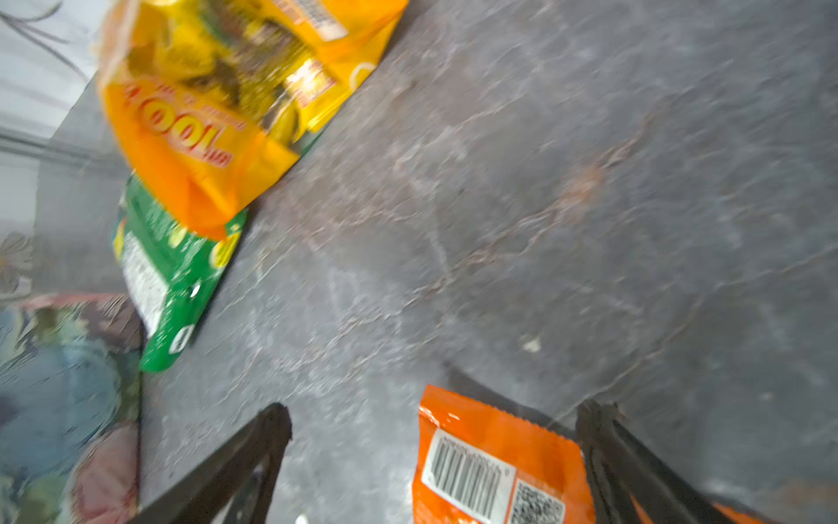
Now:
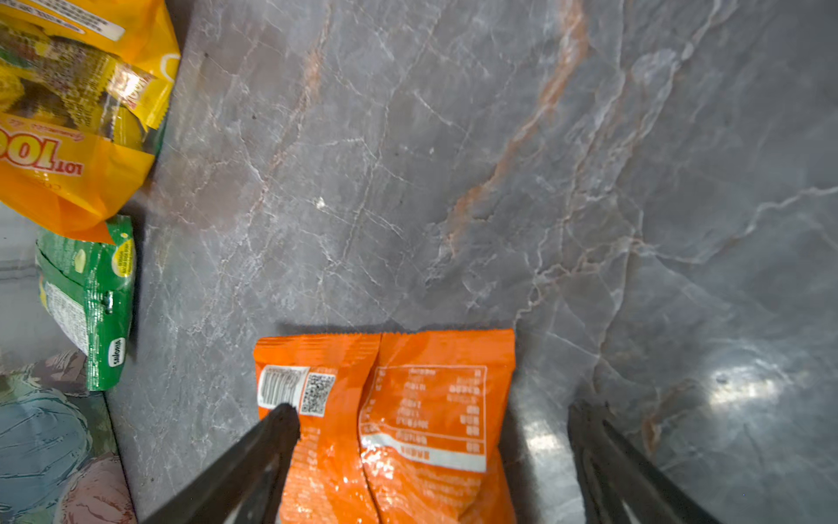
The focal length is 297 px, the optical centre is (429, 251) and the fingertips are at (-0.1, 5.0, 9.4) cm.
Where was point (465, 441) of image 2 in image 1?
out of view
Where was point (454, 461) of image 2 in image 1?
out of view
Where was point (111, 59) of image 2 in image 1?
[307, 53]
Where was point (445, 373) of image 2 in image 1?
out of view
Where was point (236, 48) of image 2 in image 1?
[463, 99]
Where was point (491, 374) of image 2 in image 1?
out of view
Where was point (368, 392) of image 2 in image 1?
out of view
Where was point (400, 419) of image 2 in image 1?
out of view
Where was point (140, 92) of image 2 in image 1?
[318, 93]
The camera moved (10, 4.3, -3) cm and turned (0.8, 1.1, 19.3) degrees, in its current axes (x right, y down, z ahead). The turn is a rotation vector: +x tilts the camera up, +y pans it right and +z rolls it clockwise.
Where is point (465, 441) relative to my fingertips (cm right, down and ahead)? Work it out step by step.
Match in image 1: out of view, so can't triangulate
Depth ≈ 9.4 cm
Right of the camera ≈ 1.1 cm
Down from the camera ≈ 5.6 cm
Offset = (right, down, depth) − fingertips = (1.1, 5.6, 9.4) − (-0.1, 5.0, 9.4) = (1.2, 0.6, 0.0) cm
Between the fingers? yes
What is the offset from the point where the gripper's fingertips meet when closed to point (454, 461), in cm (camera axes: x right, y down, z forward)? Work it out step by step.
Match in image 1: out of view, so can't triangulate
Depth ≈ 9.4 cm
Right of the camera ≈ 0.8 cm
Down from the camera ≈ 6.2 cm
Offset = (right, down, depth) − fingertips = (0.8, 6.2, 9.4) − (-0.1, 5.0, 9.4) = (0.9, 1.2, 0.0) cm
Between the fingers? maybe
